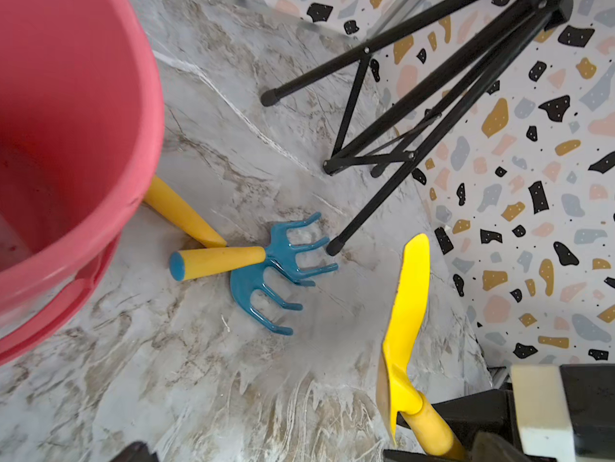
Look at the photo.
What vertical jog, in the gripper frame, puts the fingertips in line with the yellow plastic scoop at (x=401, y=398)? down: 5.1 centimeters
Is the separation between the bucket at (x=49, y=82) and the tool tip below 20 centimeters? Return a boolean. false
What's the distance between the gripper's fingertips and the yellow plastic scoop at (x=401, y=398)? 9.6 centimeters
